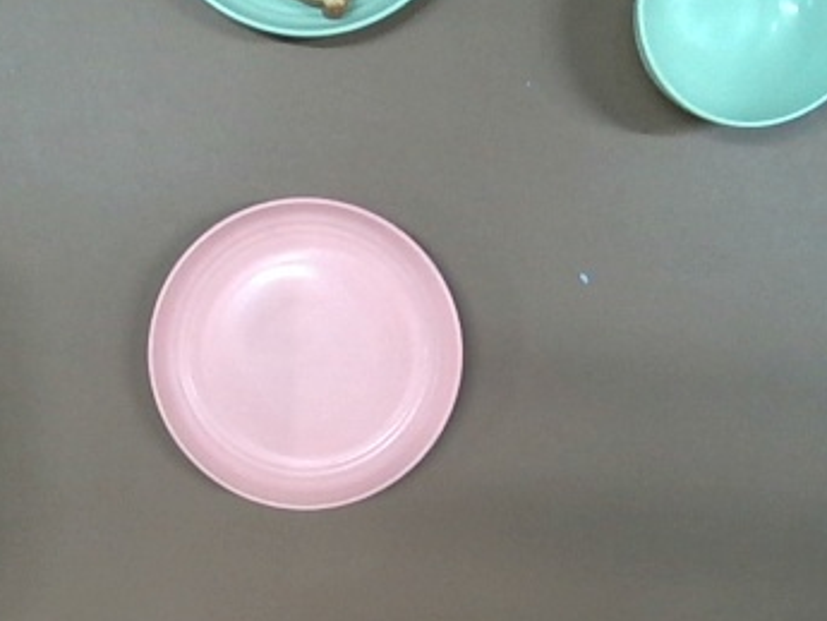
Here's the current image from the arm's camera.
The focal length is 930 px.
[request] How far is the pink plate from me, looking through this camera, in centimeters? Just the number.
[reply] 60.9
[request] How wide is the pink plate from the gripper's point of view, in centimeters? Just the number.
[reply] 20.3
